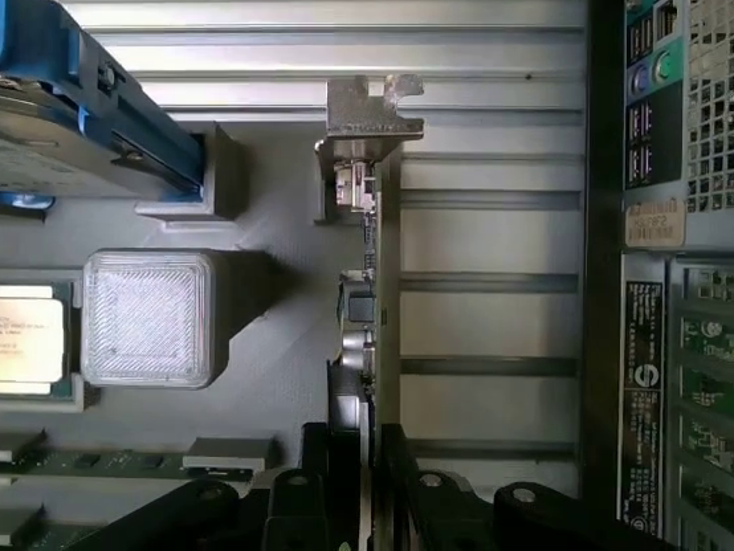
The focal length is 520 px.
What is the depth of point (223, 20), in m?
0.249
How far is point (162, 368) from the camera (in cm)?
9.8
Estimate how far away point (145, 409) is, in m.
0.236
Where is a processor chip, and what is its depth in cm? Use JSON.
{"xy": [19, 333], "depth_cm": 22.4}
